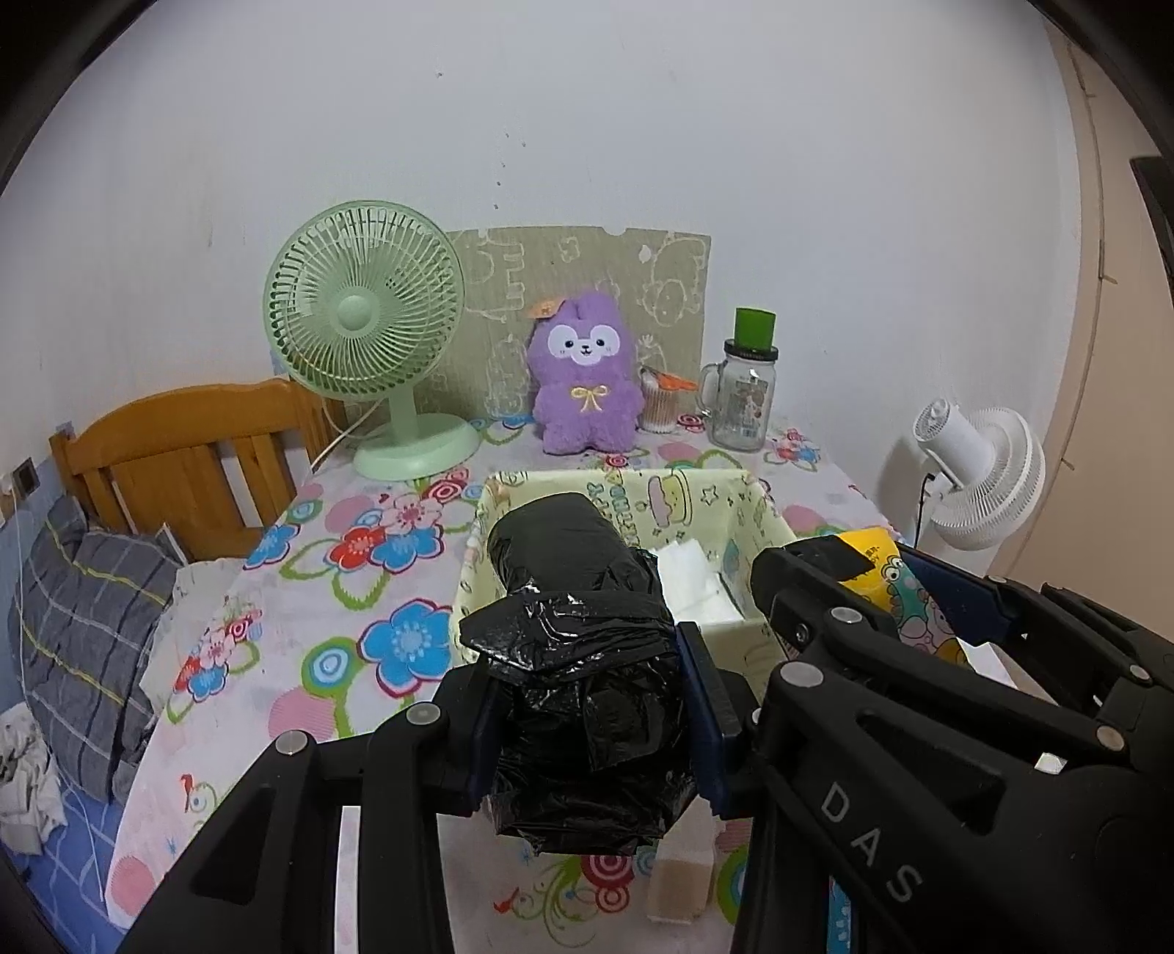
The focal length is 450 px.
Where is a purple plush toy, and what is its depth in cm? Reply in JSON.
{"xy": [580, 352], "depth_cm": 53.3}
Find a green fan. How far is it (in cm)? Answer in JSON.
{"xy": [365, 293], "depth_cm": 34.7}
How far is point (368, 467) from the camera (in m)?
0.51
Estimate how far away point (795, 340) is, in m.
0.64
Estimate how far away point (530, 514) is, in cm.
13.2
